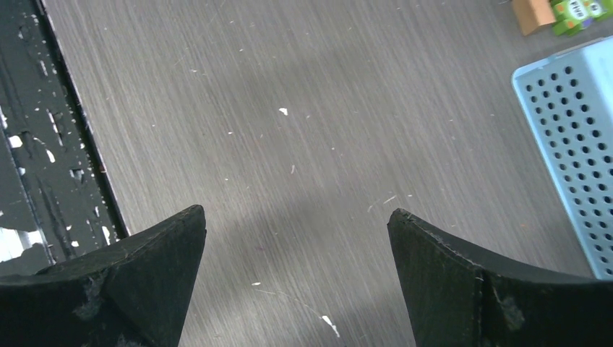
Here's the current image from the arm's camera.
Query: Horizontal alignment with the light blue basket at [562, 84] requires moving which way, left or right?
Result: right
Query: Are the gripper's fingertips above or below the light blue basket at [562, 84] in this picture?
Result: below
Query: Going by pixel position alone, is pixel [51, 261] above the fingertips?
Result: no
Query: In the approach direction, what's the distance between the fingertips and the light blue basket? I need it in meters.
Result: 0.22 m
